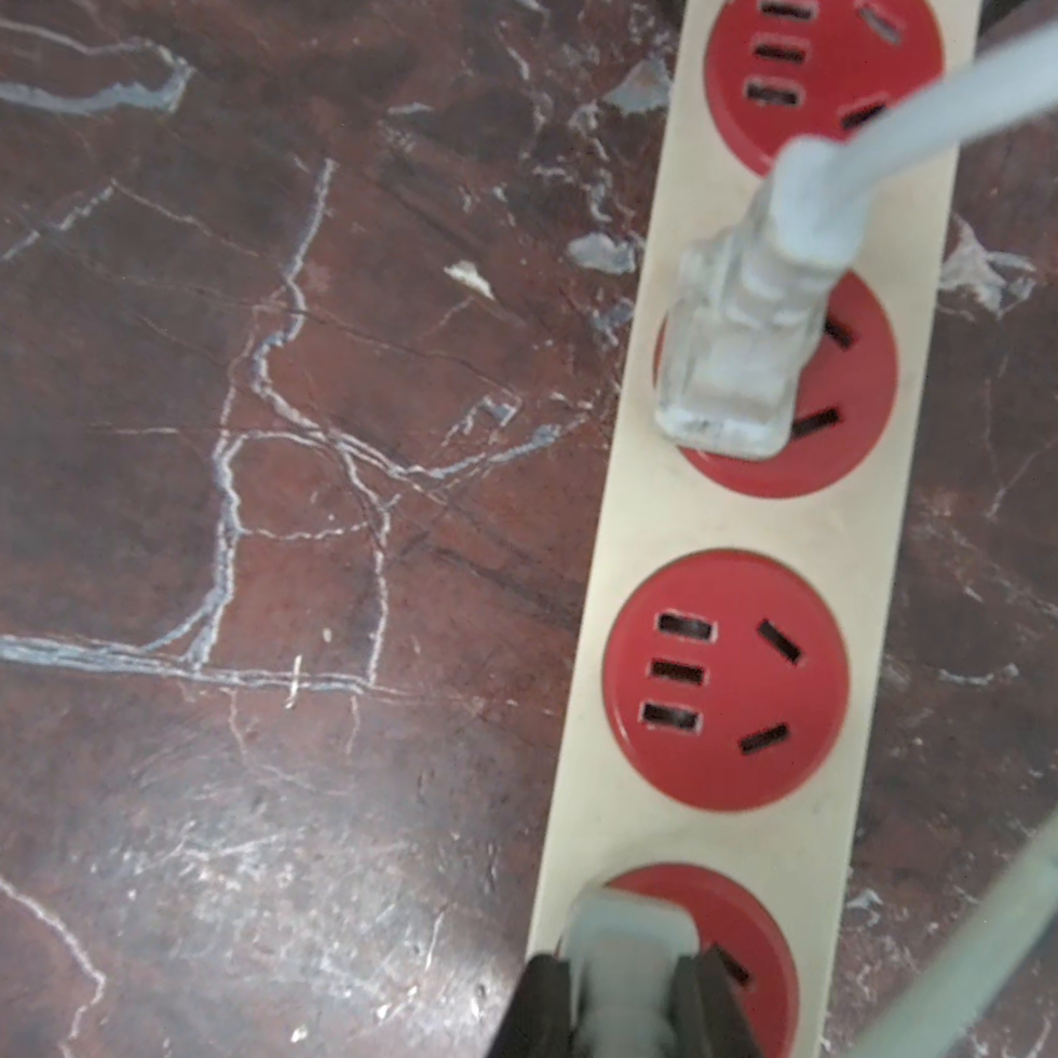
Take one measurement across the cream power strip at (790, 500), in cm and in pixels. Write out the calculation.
True size ~ 4.6 cm
Endpoints: (608, 471), (901, 518)
Apparent size = sqrt((901 - 608)**2 + (518 - 471)**2) = 297 px
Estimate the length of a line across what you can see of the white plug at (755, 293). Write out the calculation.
True size ~ 4.3 cm
Endpoints: (698, 448), (813, 137)
Apparent size = sqrt((813 - 698)**2 + (448 - 137)**2) = 332 px
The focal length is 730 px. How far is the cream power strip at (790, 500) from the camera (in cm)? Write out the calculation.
Depth = focal length * true size / apparent size = 730 * 4.6 / 297 = 11.3 cm
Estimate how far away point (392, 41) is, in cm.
14.2
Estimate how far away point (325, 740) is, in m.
0.138
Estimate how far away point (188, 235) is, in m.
0.139
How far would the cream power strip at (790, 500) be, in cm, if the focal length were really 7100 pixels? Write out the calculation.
Depth = focal length * true size / apparent size = 7100 * 4.6 / 297 = 110.0 cm
